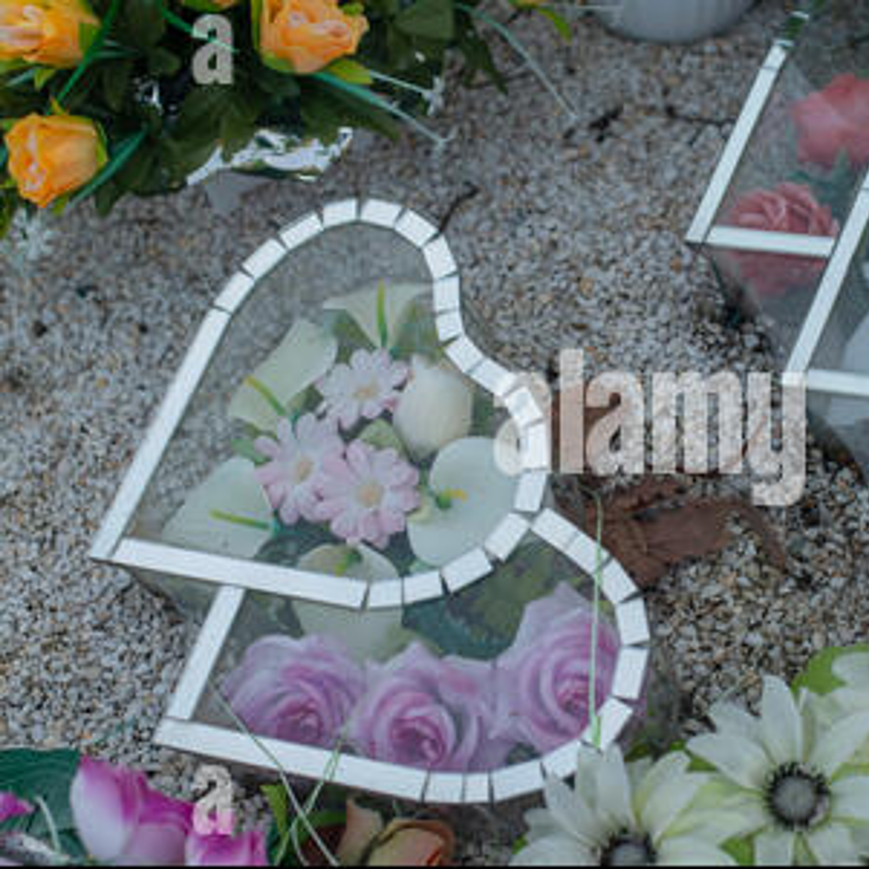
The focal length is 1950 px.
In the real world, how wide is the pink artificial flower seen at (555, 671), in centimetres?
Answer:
Close to 7.5 cm.
